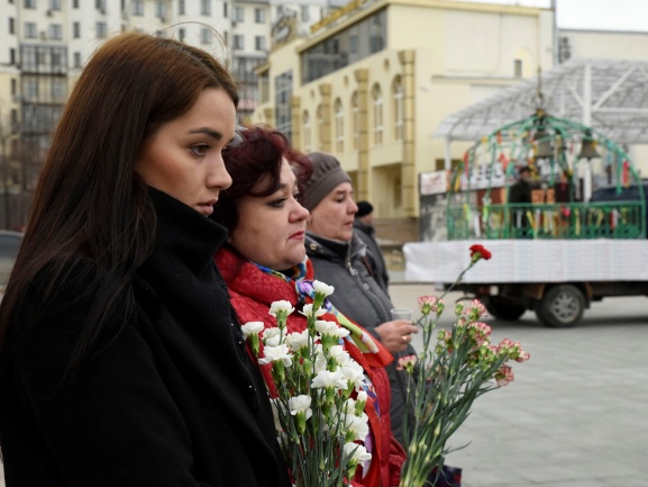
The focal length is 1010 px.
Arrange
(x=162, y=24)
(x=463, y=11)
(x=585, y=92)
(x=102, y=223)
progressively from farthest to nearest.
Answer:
(x=463, y=11) > (x=585, y=92) > (x=162, y=24) > (x=102, y=223)

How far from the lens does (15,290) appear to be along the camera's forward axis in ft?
5.16

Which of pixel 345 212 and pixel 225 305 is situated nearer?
pixel 225 305

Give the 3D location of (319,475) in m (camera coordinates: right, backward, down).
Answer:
(-0.01, -1.82, 0.42)

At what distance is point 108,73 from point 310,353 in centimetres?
61

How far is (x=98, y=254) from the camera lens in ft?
5.22

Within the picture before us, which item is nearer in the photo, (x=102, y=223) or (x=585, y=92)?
(x=102, y=223)

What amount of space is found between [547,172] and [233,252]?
16847mm

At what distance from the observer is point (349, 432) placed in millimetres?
1806

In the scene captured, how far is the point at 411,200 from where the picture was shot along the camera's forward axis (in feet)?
137

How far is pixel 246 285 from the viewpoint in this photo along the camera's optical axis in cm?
245

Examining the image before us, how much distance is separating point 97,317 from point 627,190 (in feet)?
51.2

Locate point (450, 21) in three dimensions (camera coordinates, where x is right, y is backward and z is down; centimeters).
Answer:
(546, -4324, -951)

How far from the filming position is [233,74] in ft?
6.43

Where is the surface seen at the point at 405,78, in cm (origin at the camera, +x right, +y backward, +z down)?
(336, -4126, -677)

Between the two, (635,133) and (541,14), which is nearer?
(635,133)

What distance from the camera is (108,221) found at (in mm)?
1629

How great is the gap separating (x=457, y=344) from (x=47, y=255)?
121cm

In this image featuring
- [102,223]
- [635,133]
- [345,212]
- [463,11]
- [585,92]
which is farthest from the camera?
[463,11]

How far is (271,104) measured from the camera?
189 feet

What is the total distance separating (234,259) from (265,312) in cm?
18

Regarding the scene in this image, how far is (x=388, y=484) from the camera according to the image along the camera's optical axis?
2.58m

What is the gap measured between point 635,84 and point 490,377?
24792 millimetres
